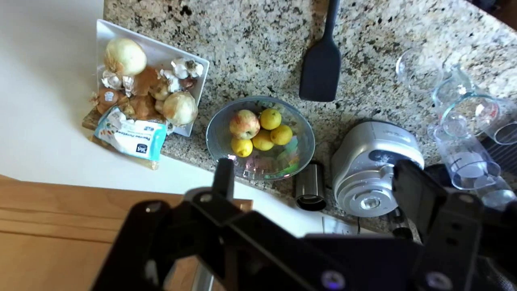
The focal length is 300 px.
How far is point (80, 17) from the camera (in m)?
1.121
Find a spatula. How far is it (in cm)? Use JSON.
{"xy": [322, 60], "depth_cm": 71.7}
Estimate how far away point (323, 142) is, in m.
0.910
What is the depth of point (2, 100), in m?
0.785
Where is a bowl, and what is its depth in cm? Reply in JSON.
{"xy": [272, 165], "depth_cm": 85.3}
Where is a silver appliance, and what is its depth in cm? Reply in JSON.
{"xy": [377, 144], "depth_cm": 74.4}
